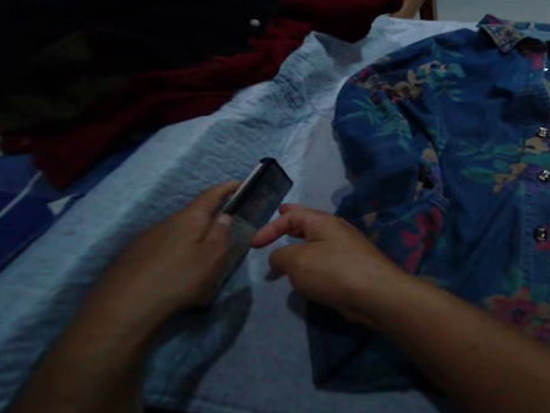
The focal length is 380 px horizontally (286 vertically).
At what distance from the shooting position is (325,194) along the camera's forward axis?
46.1 centimetres

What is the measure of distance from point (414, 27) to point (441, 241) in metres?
0.497

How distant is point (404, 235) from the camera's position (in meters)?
0.331

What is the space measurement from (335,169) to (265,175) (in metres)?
0.092

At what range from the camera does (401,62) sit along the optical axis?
510mm

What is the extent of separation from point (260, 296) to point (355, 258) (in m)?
0.160

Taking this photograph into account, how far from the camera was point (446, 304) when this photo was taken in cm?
24.8

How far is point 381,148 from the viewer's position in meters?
0.348

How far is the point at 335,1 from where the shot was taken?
1.387 ft

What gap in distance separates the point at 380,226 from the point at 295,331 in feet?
0.430

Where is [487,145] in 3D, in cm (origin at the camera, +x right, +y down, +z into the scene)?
(23.2, -7.9, 39.9)

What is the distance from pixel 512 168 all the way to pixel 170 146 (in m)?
0.332

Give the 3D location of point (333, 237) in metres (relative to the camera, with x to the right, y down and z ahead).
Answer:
(0.040, 0.031, 0.305)

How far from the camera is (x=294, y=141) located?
1.618 ft

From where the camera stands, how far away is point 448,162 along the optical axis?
40.7 cm

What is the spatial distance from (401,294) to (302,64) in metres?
0.358

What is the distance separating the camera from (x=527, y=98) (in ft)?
1.214

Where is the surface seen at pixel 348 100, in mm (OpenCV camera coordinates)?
(70, -153, 429)
